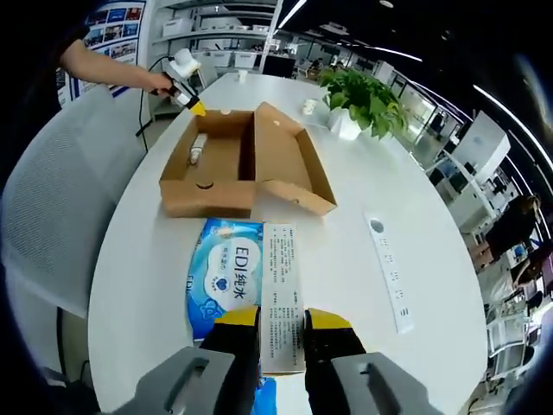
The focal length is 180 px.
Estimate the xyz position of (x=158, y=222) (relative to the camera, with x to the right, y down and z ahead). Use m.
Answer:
(-0.230, 0.000, 0.279)

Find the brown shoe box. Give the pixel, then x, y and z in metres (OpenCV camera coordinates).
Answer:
(207, 160), at (-0.182, -0.150, 0.394)

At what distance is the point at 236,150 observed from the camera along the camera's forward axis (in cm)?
43.8

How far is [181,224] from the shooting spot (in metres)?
0.29

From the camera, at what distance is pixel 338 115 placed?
1.935 feet

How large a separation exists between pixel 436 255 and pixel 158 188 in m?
0.76

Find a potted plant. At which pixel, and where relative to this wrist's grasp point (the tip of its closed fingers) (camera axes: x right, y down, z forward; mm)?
(359, 99), offset (247, -477, 357)

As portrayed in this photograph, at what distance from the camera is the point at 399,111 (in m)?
0.45

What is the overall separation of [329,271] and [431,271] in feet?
1.09

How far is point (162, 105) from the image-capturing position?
181.7 cm

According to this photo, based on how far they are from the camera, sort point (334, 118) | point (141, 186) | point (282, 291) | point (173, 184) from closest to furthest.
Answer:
point (282, 291) < point (173, 184) < point (141, 186) < point (334, 118)

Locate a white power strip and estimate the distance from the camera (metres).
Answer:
[389,259], 0.354 metres

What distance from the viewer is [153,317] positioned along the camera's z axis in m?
0.19

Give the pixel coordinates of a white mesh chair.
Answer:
(52, 225)

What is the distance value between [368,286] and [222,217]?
0.30 meters

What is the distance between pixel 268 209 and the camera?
0.35m

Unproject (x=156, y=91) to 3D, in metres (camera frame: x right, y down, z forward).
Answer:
(-0.312, -0.324, 0.277)

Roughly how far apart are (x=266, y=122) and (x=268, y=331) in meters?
0.46

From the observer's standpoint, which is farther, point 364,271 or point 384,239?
point 384,239

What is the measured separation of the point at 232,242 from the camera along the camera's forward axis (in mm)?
256

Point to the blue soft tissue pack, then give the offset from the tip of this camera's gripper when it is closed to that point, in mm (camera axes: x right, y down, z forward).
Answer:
(226, 277), offset (-85, 15, 95)
